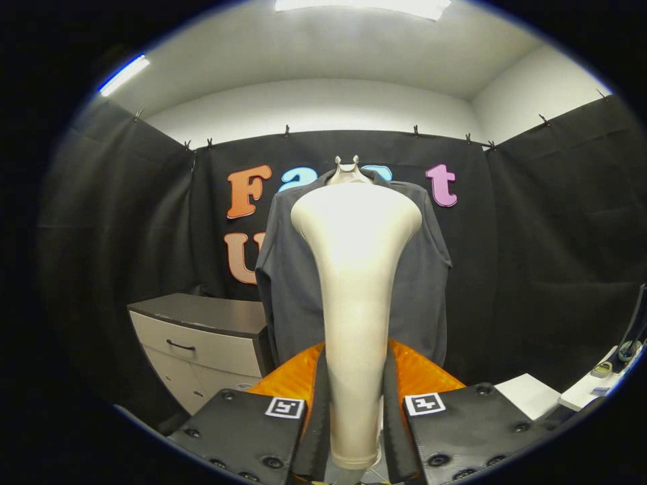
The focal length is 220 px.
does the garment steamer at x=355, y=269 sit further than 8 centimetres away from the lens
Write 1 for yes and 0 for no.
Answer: 1
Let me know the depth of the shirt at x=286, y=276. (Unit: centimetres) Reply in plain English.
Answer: Measured from the camera, the shirt at x=286, y=276 is 52.6 centimetres away.
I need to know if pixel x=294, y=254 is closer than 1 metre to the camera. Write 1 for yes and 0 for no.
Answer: 1
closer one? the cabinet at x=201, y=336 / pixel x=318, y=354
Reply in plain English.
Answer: Of the cabinet at x=201, y=336 and pixel x=318, y=354, the camera is closer to pixel x=318, y=354.
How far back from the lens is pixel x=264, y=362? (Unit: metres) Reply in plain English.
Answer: The camera is separated from pixel x=264, y=362 by 0.494 metres.
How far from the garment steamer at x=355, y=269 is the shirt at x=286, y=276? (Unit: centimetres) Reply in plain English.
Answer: A straight line from the shirt at x=286, y=276 to the garment steamer at x=355, y=269 would be 43.0 centimetres long.
